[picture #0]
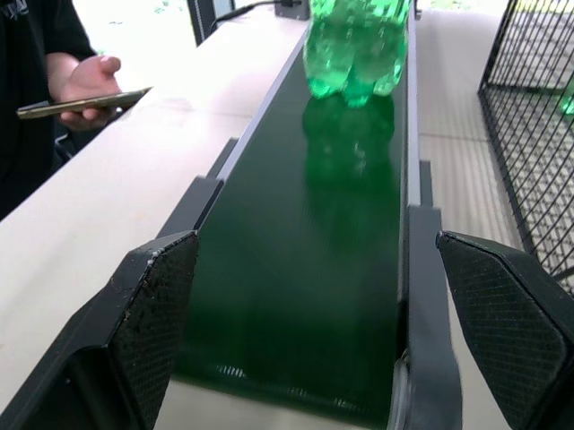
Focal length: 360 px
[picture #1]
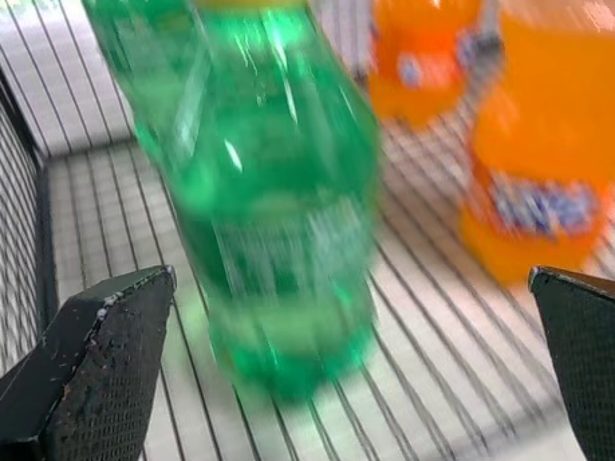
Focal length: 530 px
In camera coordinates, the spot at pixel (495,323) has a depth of 222 millimetres.
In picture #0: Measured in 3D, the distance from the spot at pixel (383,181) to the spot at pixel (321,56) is 99 millimetres.
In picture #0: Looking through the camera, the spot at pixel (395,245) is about 143 millimetres away.
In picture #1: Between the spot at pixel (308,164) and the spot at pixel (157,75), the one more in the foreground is the spot at pixel (308,164).
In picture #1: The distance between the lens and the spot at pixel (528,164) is 194 millimetres.
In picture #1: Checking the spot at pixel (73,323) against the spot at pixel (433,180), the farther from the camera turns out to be the spot at pixel (433,180).
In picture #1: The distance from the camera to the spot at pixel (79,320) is 71 millimetres.
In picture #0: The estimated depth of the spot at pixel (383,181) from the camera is 174 millimetres.
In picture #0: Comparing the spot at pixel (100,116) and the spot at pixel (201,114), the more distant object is the spot at pixel (100,116).
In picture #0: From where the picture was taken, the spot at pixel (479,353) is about 80 millimetres away.
